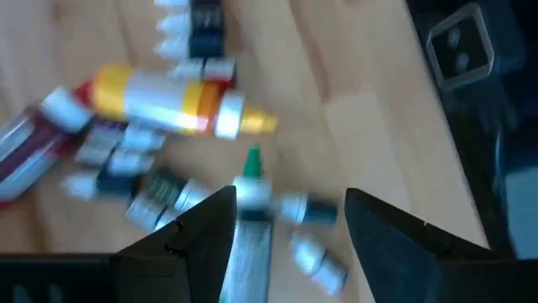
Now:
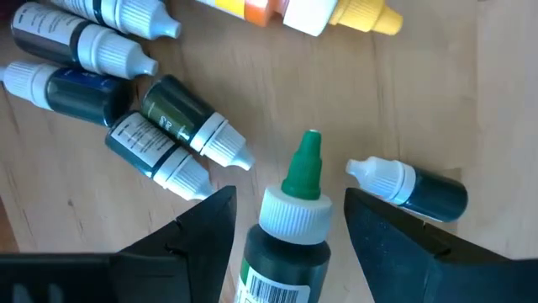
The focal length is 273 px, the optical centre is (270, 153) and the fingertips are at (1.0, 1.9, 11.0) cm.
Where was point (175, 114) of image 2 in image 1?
[167, 185]
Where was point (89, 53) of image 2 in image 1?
[117, 164]
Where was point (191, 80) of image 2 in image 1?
[173, 167]
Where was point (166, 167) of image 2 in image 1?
[161, 221]
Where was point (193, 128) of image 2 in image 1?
[179, 190]
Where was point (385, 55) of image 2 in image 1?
[277, 138]
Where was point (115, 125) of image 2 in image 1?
[129, 206]
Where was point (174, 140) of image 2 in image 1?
[164, 205]
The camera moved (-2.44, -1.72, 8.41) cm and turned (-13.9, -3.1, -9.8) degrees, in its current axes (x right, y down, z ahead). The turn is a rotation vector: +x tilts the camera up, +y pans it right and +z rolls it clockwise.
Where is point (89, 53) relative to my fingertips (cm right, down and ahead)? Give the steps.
Same point in image 1: (117, 164)
Lens distortion: small
With the camera's turn undone = (117, 164) rotated by (13.9, 3.1, 9.8) degrees = (137, 73)
Disparity in x = 137 - 89 = 48 px
Pixels from centre = 137 - 270 = -133 px
Depth = (focal length * move right - pixels from centre * move ahead) / disparity = (273 * (-2.44) - (-133) * 8.41) / 48 = (-666.12 - (-1118.53)) / 48 = 452.41 / 48 = 9.4 cm
Right of the camera = (x - centre x) * depth / focal length = (89 - 270) * 9.4 / 273 = -6.2 cm
Down from the camera = (y - centre y) * depth / focal length = (53 - 153) * 9.4 / 273 = -3.4 cm
From the fingertips = (right, down, depth) - fingertips = (-6.2, -3.4, 9.4) - (1.0, 1.9, 11.0) = (-7.2, -5.3, -1.6) cm
Between the fingers? no
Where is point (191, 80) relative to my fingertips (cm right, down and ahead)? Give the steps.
Same point in image 1: (173, 167)
Lens distortion: small
With the camera's turn undone = (173, 167) rotated by (13.9, 3.1, 9.8) degrees = (192, 85)
Disparity in y = 85 - 80 = 5 px, too small to triangulate
Depth ≈ 11.4 cm
Right of the camera = (x - centre x) * depth / focal length = (191 - 270) * 11.4 / 273 = -3.3 cm
Down from the camera = (y - centre y) * depth / focal length = (80 - 153) * 11.4 / 273 = -3.0 cm
From the fingertips = (right, down, depth) - fingertips = (-3.3, -3.0, 11.4) - (1.0, 1.9, 11.0) = (-4.3, -4.9, 0.4) cm
Between the fingers? no
